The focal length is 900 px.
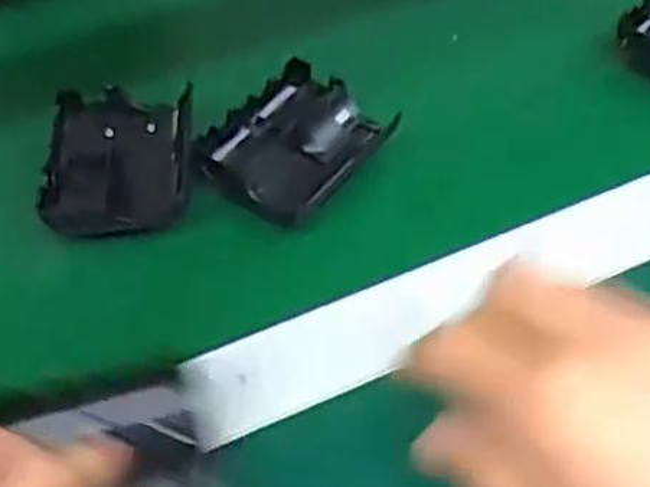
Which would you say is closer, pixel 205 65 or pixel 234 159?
pixel 234 159

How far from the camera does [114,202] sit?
40.6cm

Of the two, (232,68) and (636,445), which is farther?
(232,68)

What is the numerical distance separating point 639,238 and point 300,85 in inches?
7.07

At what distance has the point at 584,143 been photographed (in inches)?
22.44

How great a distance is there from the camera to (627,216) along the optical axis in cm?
42.6

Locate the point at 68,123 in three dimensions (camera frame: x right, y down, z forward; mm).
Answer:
(-127, -59, 442)

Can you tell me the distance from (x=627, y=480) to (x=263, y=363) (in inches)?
7.37

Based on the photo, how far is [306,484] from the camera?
350 mm

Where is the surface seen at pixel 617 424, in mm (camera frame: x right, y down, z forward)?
(72, 44, 221)

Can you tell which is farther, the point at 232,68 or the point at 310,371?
the point at 232,68

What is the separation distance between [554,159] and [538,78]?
0.170 feet

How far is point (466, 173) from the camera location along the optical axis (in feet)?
1.895

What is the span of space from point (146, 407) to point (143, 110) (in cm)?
16.9

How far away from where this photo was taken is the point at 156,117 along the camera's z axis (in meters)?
0.441

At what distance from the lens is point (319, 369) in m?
0.386

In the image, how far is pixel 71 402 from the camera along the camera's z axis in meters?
0.311

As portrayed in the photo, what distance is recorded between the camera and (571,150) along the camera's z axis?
57.1 cm

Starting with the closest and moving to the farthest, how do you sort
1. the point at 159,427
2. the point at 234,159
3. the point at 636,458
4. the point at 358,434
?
the point at 636,458 < the point at 159,427 < the point at 358,434 < the point at 234,159

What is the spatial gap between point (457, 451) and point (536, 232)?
0.183 metres

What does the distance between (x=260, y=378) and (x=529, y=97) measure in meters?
0.294

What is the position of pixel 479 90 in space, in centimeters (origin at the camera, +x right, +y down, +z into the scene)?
(9.8, -9.8, 57.4)

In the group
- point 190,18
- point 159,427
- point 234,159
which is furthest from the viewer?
point 190,18
